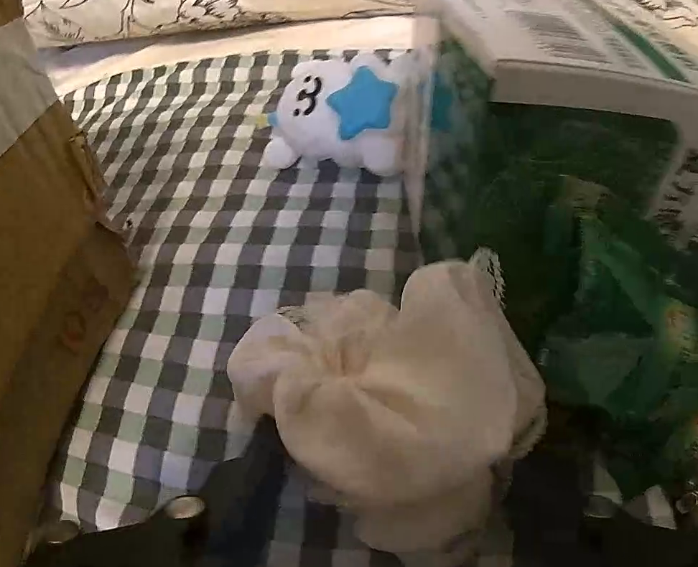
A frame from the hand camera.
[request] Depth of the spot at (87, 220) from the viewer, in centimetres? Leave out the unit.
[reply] 12.3
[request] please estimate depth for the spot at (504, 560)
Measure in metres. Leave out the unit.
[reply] 0.093
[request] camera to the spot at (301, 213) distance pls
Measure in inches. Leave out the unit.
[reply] 6.9
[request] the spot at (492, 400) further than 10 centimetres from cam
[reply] no
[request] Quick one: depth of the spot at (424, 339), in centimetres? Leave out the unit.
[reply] 9.3
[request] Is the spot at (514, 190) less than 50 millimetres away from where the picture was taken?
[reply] no
